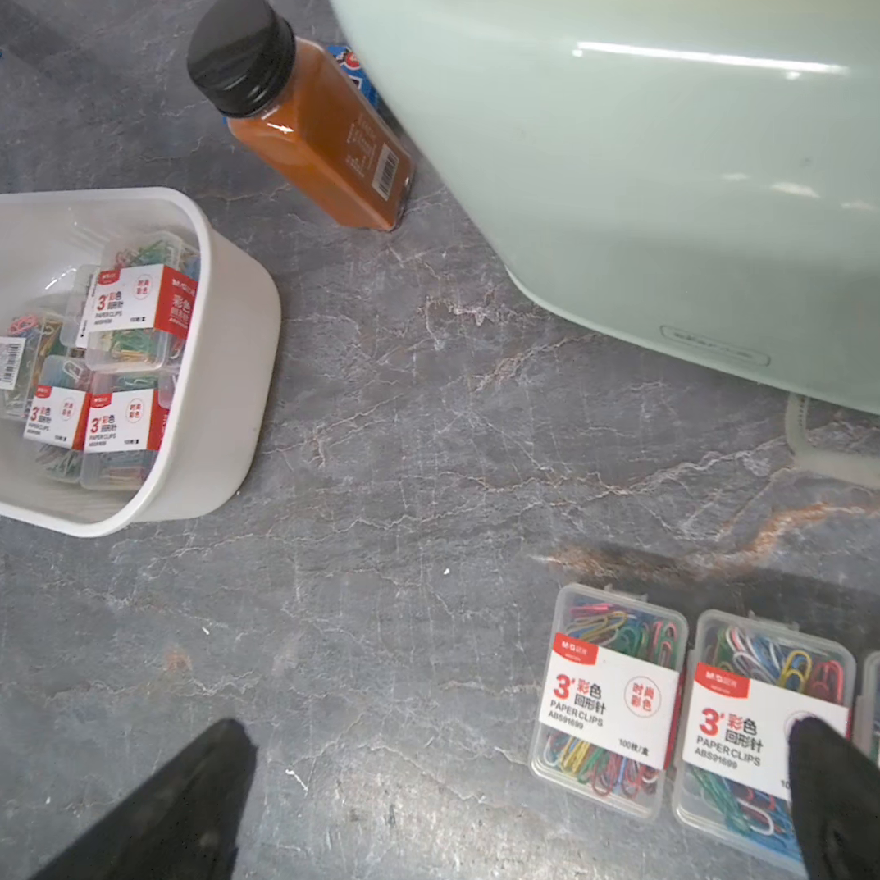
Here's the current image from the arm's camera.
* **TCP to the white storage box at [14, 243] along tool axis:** 29.6 centimetres.
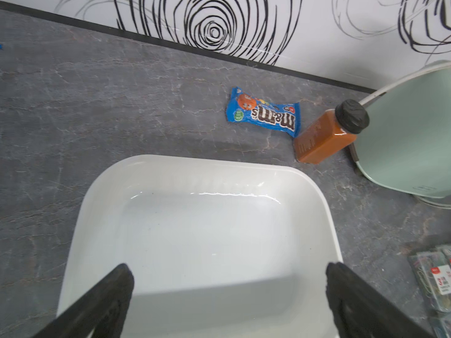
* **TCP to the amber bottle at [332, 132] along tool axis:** 19.3 centimetres.
